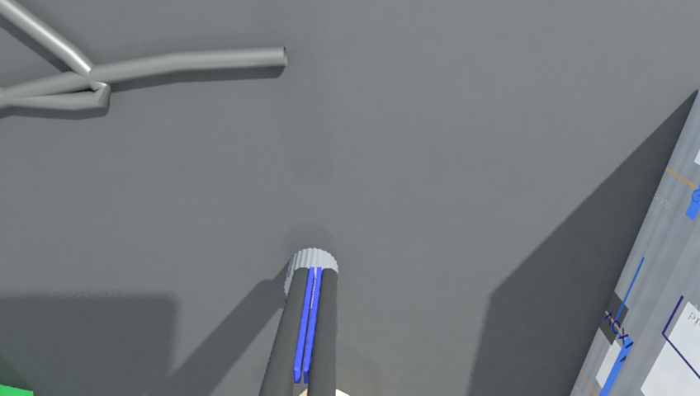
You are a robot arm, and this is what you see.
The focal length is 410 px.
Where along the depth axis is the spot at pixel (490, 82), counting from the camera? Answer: Maybe 12.8 centimeters.
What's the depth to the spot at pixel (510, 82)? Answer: Somewhere near 12.8 centimeters.
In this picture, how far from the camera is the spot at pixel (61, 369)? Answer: I'd say 19.5 centimeters.
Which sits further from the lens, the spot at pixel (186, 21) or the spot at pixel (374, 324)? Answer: The spot at pixel (374, 324) is more distant.
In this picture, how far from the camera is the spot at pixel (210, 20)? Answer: 12.1 centimeters from the camera.
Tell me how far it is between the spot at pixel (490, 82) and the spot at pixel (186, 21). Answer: I'd say 9.3 centimeters.
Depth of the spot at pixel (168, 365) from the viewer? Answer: 19.3 centimeters.
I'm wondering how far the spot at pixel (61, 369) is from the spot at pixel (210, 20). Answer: ~17.9 centimeters
